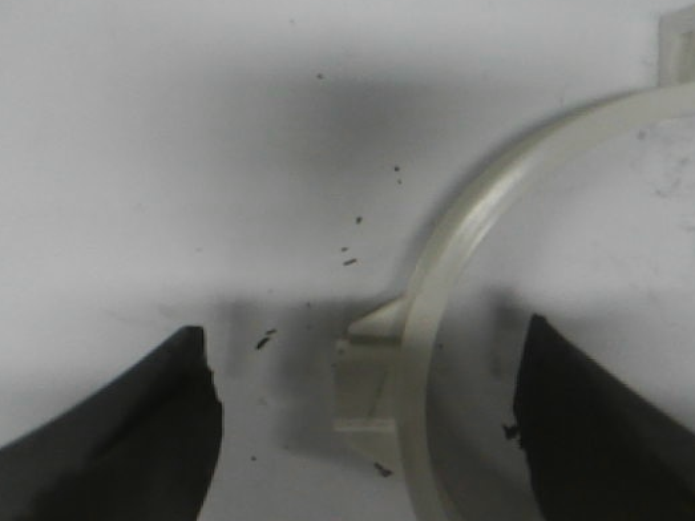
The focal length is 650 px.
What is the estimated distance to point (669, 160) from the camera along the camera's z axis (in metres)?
0.136

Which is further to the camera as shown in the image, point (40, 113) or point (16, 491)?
point (40, 113)

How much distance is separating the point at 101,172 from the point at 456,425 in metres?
0.094

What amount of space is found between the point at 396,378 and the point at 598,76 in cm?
7.6

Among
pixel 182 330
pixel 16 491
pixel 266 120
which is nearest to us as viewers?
pixel 16 491

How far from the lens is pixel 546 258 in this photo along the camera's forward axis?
13.9 centimetres

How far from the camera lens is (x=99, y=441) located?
0.265ft

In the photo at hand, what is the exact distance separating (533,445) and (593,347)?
34 millimetres

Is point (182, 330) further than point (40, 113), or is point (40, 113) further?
point (40, 113)

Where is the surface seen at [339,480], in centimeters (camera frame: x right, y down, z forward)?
(-0.2, 4.8, 14.7)

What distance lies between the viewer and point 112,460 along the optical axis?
8.1cm

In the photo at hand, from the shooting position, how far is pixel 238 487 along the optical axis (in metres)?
0.148

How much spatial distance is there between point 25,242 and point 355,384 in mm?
77

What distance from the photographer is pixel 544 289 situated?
5.52 inches

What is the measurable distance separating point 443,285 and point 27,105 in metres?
0.095

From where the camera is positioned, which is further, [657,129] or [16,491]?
[657,129]

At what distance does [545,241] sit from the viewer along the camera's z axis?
0.455 feet

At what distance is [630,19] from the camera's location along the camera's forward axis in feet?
0.436

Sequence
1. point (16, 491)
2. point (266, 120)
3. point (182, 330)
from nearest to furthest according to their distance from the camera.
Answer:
1. point (16, 491)
2. point (182, 330)
3. point (266, 120)

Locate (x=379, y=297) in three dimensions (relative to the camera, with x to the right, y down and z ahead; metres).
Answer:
(0.007, 0.008, 0.141)

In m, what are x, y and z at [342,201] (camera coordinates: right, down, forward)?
(-0.001, -0.013, 0.140)

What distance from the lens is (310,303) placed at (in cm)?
14.2

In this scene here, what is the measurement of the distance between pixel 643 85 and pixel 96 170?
117 mm
